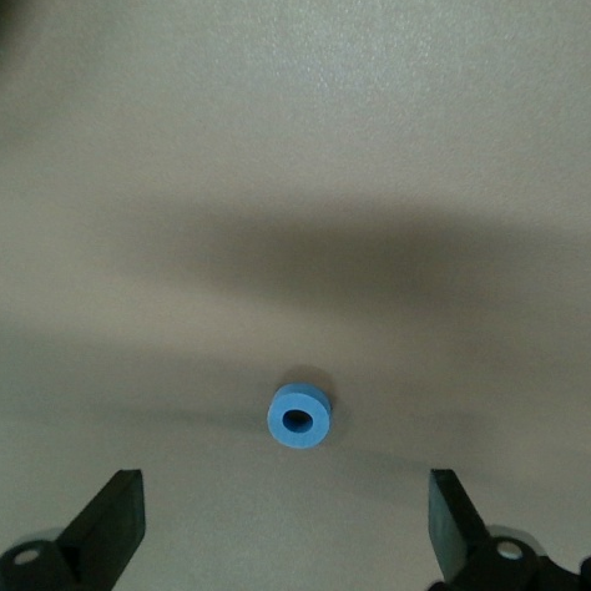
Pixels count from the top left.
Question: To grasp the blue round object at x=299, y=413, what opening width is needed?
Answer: 2.4 centimetres

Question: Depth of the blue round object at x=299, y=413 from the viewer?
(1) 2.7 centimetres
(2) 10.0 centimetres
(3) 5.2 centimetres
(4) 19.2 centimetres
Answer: (4) 19.2 centimetres

